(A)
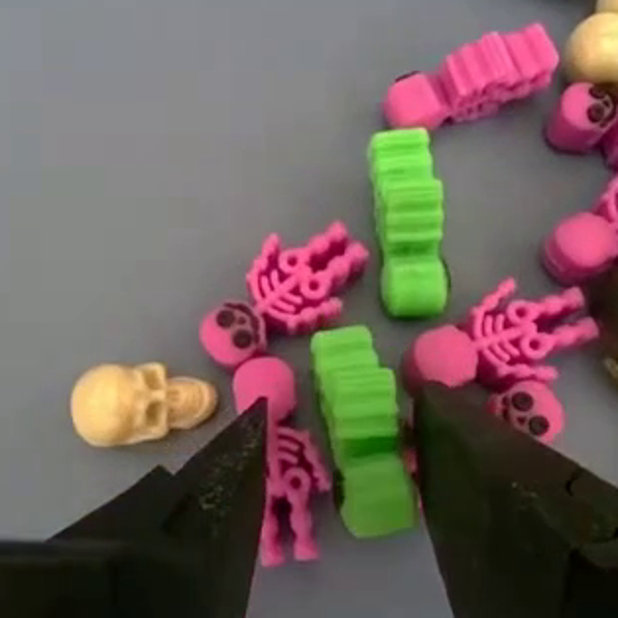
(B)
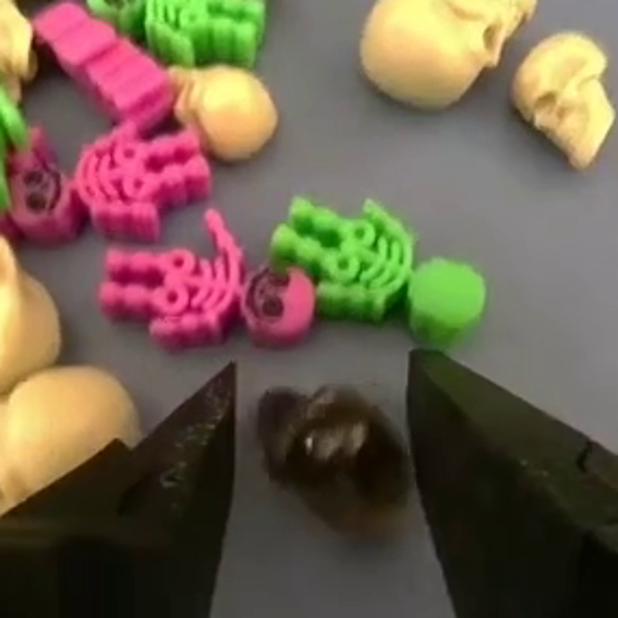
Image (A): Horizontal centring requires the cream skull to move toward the right.
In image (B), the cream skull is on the right.
